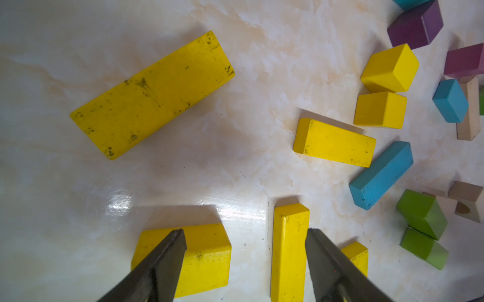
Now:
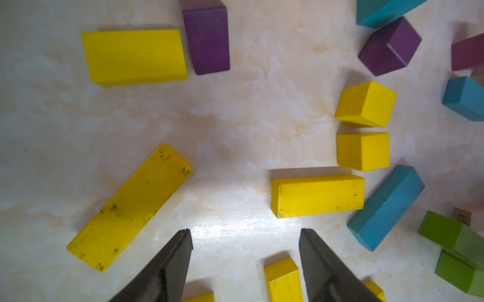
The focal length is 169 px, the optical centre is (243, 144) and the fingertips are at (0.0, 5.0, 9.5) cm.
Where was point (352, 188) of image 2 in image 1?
[365, 144]
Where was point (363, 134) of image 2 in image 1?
[389, 92]
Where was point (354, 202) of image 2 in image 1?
[364, 158]
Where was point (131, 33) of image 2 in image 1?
out of view
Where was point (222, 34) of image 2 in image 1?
out of view
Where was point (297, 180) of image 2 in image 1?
[324, 122]
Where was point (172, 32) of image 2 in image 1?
out of view
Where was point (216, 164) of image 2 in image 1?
[253, 82]
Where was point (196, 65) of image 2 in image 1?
out of view
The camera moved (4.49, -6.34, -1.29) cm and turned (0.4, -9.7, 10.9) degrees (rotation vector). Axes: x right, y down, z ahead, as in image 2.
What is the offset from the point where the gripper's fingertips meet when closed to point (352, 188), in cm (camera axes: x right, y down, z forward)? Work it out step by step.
Match in image 1: (365, 144)
Lens distortion: small
With the camera's turn undone = (365, 144) rotated by (-0.4, 9.7, -10.9) degrees = (412, 116)
Parallax in y = 116 − 188 = -72 px
Pixels from centre = 116 − 144 = -28 px
Depth = (focal length × move down − pixels from centre × move ahead) / parallax = (169 × (-6.34) − (-28) × (-1.29)) / (-72) = (-1071.46 − 36.12) / (-72) = -1107.58 / (-72) = 15.4 cm
Right of the camera ≈ 9.9 cm
Down from the camera ≈ 3.7 cm
From the fingertips = (right, down, depth) − fingertips = (9.9, 3.7, 15.4) − (0.0, 5.0, 9.5) = (9.9, -1.3, 5.9) cm
Between the fingers? no
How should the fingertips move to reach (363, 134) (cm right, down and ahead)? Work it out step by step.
Match in image 1: (389, 92)
Lens distortion: small
With the camera's turn undone = (389, 92) rotated by (-0.4, 9.7, -10.9) degrees = (431, 50)
Parallax in y = 50 − 134 = -84 px
Pixels from centre = 50 − 144 = -94 px
Depth = (focal length × move down − pixels from centre × move ahead) / parallax = (169 × (-6.34) − (-94) × (-1.29)) / (-84) = (-1071.46 − 121.26) / (-84) = -1192.72 / (-84) = 14.2 cm
Right of the camera = (x − centre x) × depth / focal length = (363 − 243) × 14.2 / 169 = 10.1 cm
Down from the camera = (y − centre y) × depth / focal length = (134 − 144) × 14.2 / 169 = -0.8 cm
From the fingertips = (right, down, depth) − fingertips = (10.1, -0.8, 14.2) − (0.0, 5.0, 9.5) = (10.1, -5.8, 4.7) cm
Between the fingers? no
